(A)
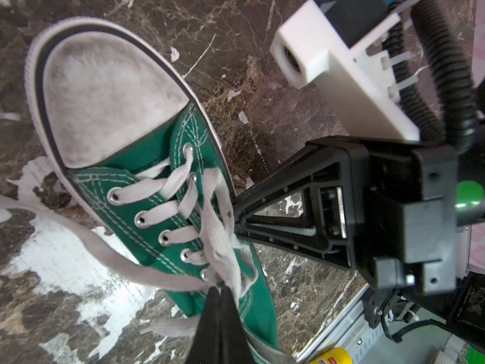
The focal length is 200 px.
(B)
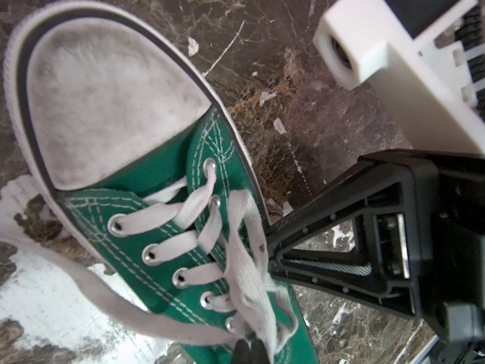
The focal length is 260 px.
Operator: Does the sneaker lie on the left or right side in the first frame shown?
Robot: Left
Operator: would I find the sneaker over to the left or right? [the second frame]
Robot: Left
